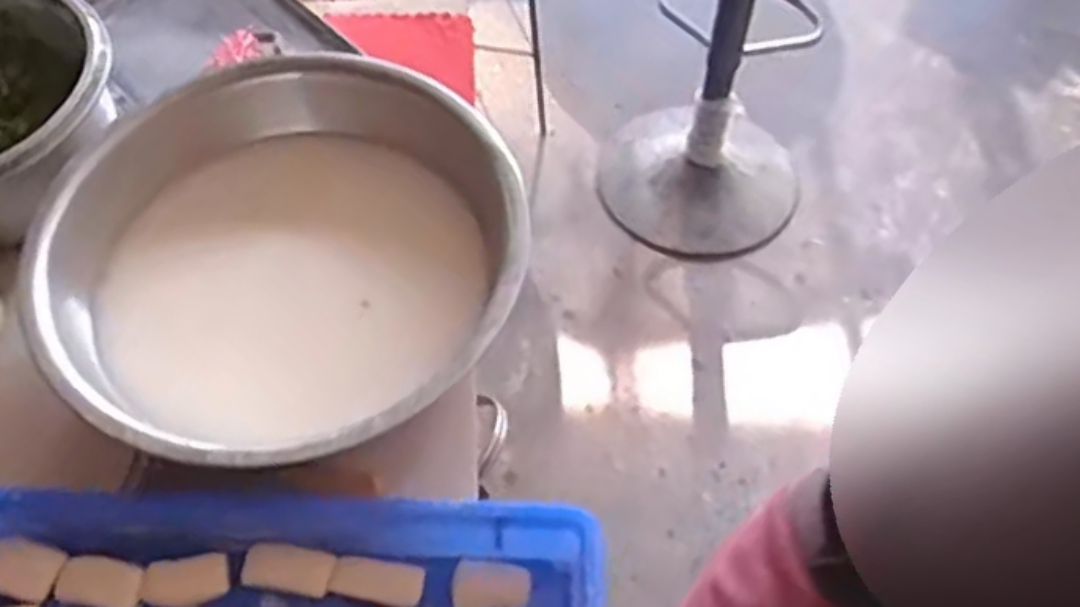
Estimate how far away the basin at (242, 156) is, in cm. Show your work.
Edge pixels: (19, 263), (526, 260)
Physical size ≈ 40.1 cm
Size in pixels = sqrt((526 - 19)^2 + (263 - 260)^2) = 507 px
Focal length ≈ 930 px
Distance = focal length * physical size / size in pixels = 930 * 40.1 / 507 = 73.6 cm
